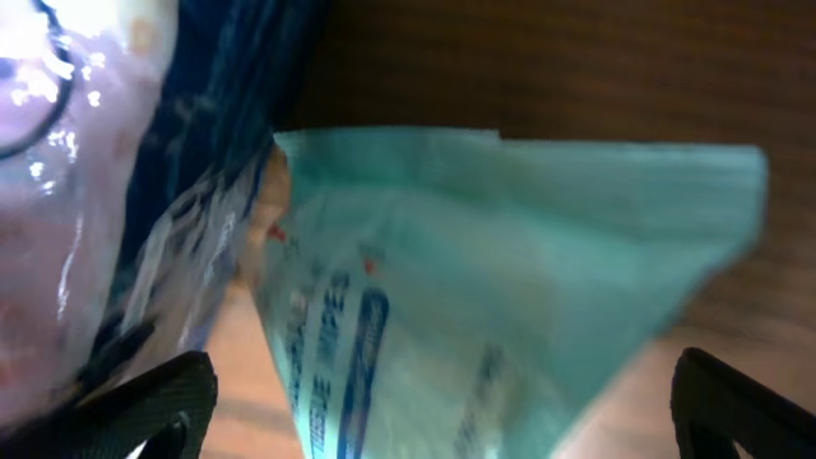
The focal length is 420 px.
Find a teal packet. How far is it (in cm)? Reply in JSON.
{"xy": [486, 260], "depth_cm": 5.6}
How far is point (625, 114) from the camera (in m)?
0.09
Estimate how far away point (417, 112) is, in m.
0.10
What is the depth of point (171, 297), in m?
0.08
